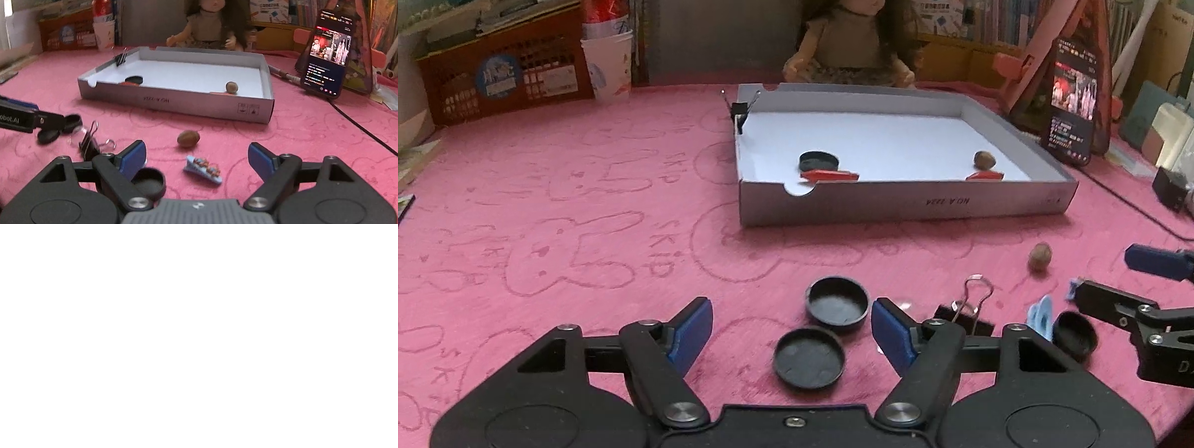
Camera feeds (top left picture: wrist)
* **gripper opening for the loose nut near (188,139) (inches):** 1
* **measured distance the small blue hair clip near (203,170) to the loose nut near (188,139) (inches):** 2
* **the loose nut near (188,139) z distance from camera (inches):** 8
